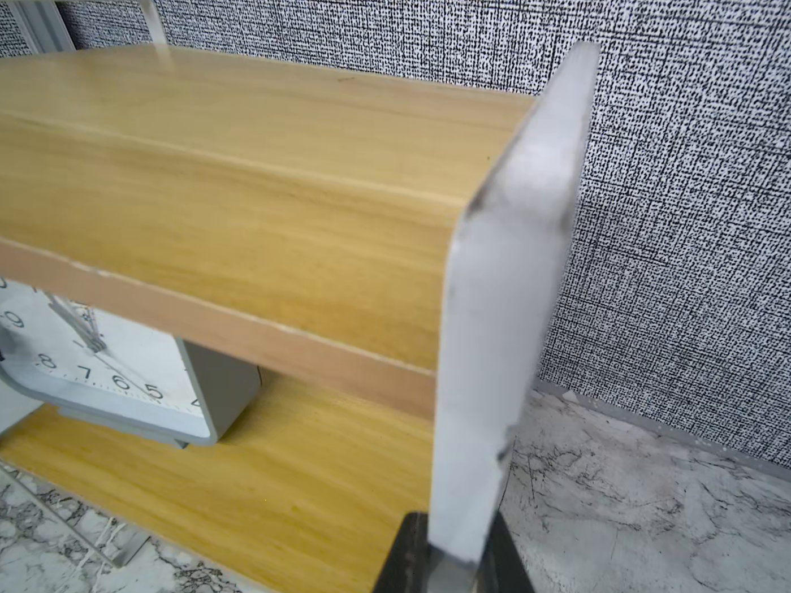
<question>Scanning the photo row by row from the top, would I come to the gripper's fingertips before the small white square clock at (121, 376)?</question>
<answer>No.</answer>
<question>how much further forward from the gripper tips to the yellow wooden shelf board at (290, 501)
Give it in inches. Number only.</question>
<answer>3.6</answer>
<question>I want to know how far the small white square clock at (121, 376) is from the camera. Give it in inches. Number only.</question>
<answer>8.1</answer>
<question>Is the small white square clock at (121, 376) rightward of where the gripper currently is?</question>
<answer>No.</answer>
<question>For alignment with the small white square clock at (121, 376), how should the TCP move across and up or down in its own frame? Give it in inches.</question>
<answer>7.2 left; 1.2 down</answer>
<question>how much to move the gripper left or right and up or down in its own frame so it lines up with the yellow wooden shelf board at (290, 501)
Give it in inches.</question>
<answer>3.8 left; 3.9 down</answer>
